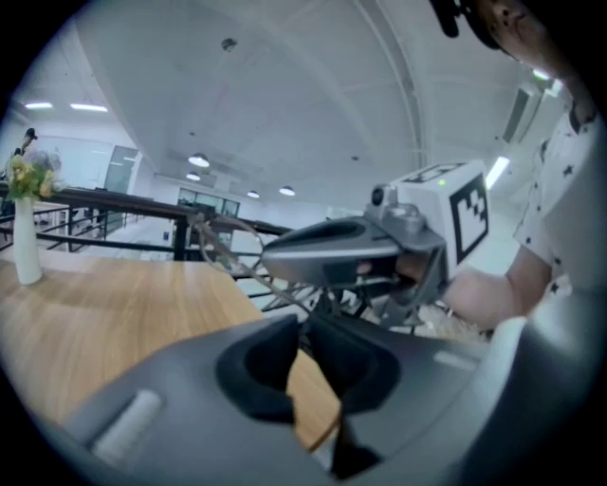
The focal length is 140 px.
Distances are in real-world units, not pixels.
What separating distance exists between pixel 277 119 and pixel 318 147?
4.438ft

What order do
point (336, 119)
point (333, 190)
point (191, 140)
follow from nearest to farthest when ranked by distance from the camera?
point (336, 119)
point (191, 140)
point (333, 190)

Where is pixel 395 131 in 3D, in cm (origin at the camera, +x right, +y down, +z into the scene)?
(200.0, -249.3, 237.8)

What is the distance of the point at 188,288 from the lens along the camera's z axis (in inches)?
15.61

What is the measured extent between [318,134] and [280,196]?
357.7 centimetres

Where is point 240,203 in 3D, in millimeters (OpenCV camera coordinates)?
(-3130, -1889, 6319)

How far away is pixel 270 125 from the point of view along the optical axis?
9.270ft

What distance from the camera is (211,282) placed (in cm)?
48.6

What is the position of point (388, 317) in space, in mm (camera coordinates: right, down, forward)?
(81, 73, 120)

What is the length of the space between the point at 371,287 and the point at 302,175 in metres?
5.567

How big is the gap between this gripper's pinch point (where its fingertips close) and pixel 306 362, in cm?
26.9

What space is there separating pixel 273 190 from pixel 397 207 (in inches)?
266.79

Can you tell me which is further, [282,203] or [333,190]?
[282,203]

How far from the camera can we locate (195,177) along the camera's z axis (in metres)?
4.532

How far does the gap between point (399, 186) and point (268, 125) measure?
4.029 meters

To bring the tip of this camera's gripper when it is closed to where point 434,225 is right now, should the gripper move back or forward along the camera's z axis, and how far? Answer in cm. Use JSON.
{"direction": "back", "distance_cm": 3.4}

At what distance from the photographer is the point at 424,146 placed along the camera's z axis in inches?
87.71

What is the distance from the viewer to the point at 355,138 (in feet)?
9.656

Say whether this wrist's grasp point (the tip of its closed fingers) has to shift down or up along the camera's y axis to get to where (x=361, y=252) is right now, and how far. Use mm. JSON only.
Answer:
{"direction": "up", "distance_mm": 48}

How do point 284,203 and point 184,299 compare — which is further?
point 284,203

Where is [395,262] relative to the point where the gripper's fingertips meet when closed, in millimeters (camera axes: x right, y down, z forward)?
(58, -39, -15)

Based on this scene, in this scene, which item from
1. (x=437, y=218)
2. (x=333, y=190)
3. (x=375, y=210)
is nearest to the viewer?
(x=437, y=218)

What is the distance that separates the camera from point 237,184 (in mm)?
5930

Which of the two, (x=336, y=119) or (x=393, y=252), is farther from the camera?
(x=336, y=119)

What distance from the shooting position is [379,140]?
2.792 meters

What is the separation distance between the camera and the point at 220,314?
34.0 cm

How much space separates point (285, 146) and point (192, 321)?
446.5cm
